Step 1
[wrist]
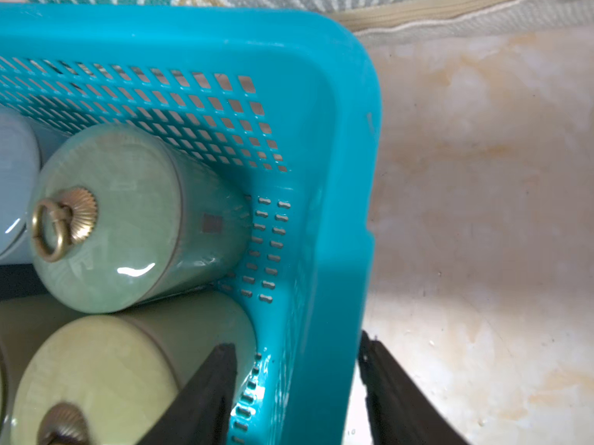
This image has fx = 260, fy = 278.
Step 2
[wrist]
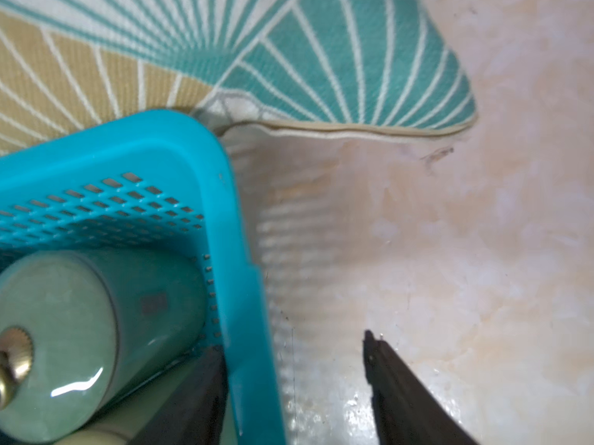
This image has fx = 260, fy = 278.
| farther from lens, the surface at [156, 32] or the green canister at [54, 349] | The green canister at [54, 349] |
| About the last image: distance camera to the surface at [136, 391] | 143 millimeters |
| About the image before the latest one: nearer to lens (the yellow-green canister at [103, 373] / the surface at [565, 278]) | The yellow-green canister at [103, 373] |
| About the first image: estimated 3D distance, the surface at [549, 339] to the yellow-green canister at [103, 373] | 226 millimeters |
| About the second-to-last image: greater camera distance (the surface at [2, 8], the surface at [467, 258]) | The surface at [467, 258] |
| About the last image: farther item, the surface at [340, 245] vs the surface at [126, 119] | The surface at [340, 245] |
